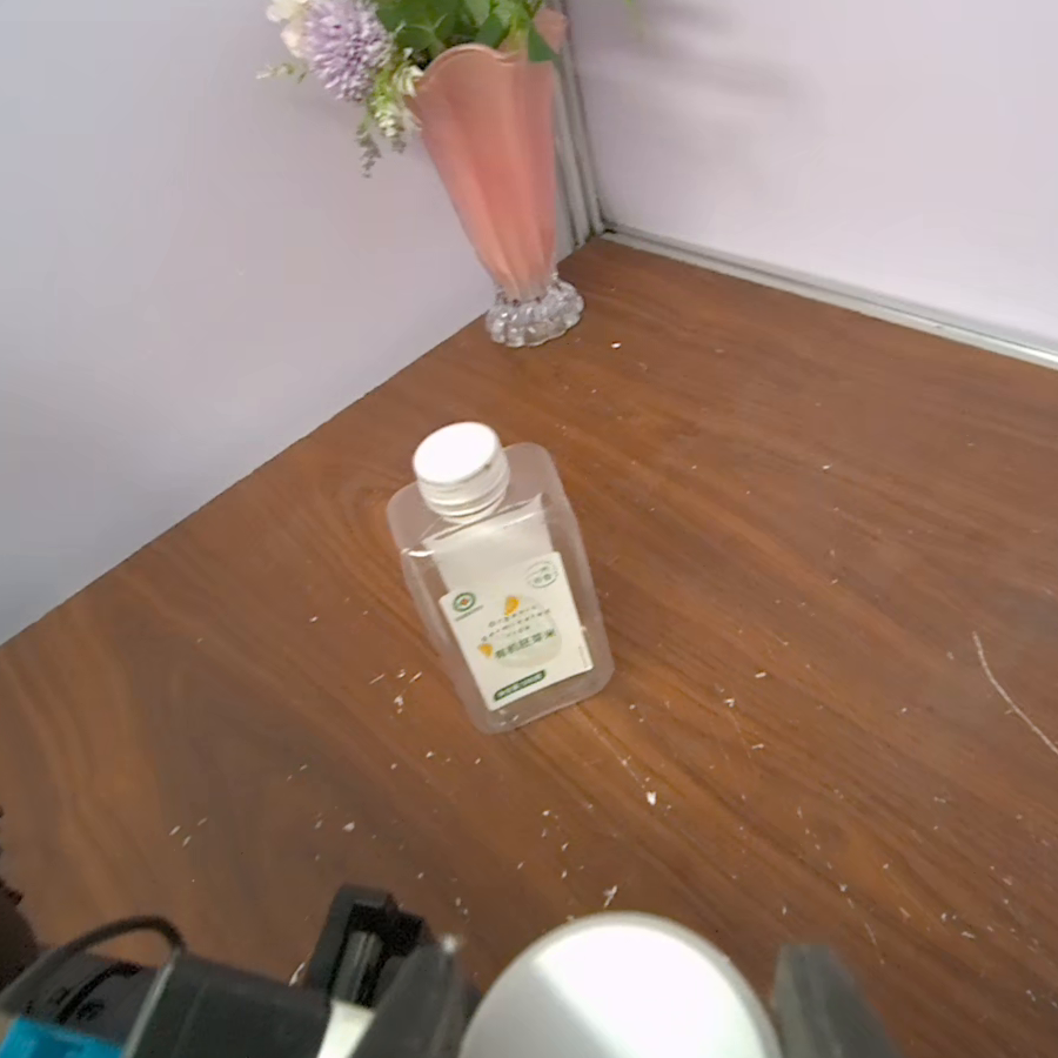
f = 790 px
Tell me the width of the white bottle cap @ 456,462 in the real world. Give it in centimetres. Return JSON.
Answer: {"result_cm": 4.0}
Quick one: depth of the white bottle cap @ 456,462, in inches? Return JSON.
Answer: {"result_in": 13.7}
